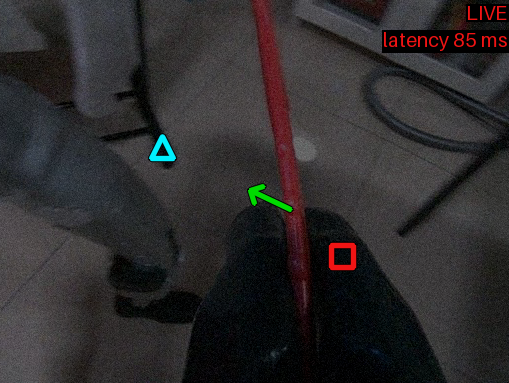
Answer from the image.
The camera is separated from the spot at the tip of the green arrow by 38.6 inches.
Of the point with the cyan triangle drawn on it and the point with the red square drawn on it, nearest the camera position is the point with the red square drawn on it.
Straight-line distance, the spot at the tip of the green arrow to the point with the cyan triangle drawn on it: 9.6 inches.
